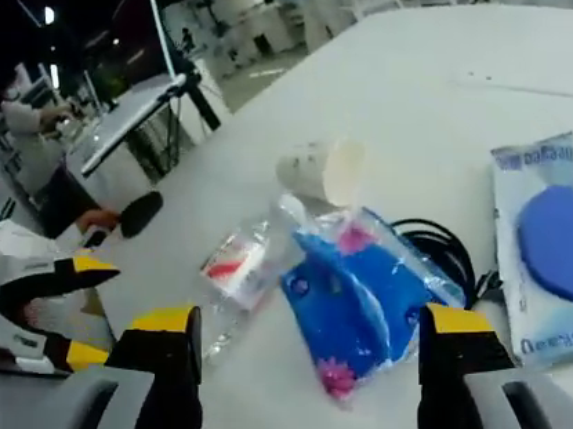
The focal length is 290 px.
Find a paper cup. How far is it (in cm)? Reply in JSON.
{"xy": [322, 171], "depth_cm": 26.8}
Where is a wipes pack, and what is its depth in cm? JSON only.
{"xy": [537, 237], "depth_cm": 17.4}
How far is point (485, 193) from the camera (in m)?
0.242
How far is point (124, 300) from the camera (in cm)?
31.6
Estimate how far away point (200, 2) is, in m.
4.283
